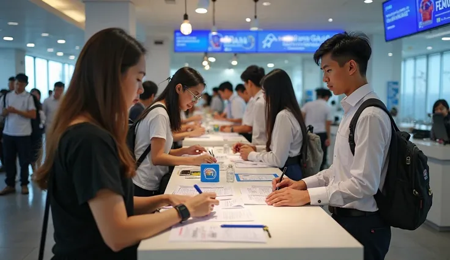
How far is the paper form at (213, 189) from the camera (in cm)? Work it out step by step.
Opposite edges: (174, 191), (233, 191)
Actual size ≈ 32.8 cm
Size in the image = 233 - 174 = 59 px
Focal length ≈ 380 px
Depth = focal length × actual size / size in the image = 380 × 32.8 / 59 = 211.3 cm
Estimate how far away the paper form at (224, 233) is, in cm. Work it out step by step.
Opposite edges: (170, 232), (265, 233)
Actual size ≈ 34.7 cm
Size in the image = √((265 - 170)² + (233 - 232)²) = 95 px
Depth = focal length × actual size / size in the image = 380 × 34.7 / 95 = 138.8 cm
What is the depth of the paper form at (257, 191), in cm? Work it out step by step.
Opposite edges: (240, 190), (271, 191)
Actual size ≈ 17.3 cm
Size in the image = √((271 - 240)² + (191 - 190)²) = 31 px
Depth = focal length × actual size / size in the image = 380 × 17.3 / 31 = 212.1 cm
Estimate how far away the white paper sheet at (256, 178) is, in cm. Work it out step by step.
Opposite edges: (235, 176), (277, 176)
Actual size ≈ 27.6 cm
Size in the image = 277 - 235 = 42 px
Depth = focal length × actual size / size in the image = 380 × 27.6 / 42 = 249.7 cm
